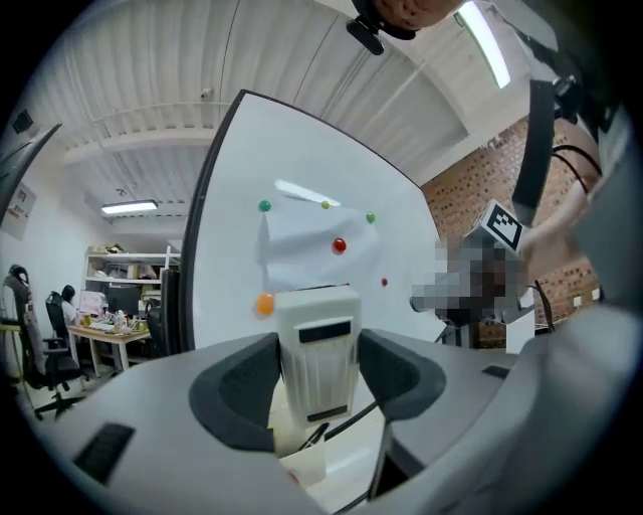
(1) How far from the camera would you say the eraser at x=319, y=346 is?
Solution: 9.1 centimetres
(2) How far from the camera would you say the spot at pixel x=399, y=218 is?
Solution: 55.7 centimetres
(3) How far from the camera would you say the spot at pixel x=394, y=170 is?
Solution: 75.4 centimetres
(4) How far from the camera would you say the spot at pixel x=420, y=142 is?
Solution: 173.2 centimetres
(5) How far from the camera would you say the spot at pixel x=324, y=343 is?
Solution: 9.2 centimetres
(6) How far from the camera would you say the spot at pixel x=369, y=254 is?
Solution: 37.7 centimetres
